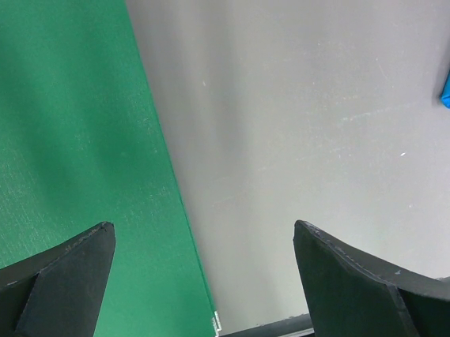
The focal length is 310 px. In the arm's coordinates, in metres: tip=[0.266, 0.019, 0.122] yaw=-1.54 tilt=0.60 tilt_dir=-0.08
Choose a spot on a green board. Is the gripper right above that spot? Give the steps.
Green board: at (55, 150)
Spot straight below the gripper: (194, 177)
Offset right in the image: about -0.093 m
Offset up in the image: about 0.029 m
Image right, in the arm's axes = (cos(yaw), sin(yaw)) = (cos(-1.54), sin(-1.54)) = (0.031, -1.000)
Image up, in the arm's axes = (-sin(yaw), cos(yaw)) = (1.000, 0.031)
Move = offset right * image right + offset up * image up = -0.093 * (0.031, -1.000) + 0.029 * (1.000, 0.031) = (0.026, 0.094) m
Target = tip + move = (0.266, 0.019) + (0.026, 0.094) = (0.292, 0.113) m
Length of the move = sqrt(0.026^2 + 0.094^2) = 0.098 m
Lined up (within 0.02 m)? 0.098 >= 0.02, so no
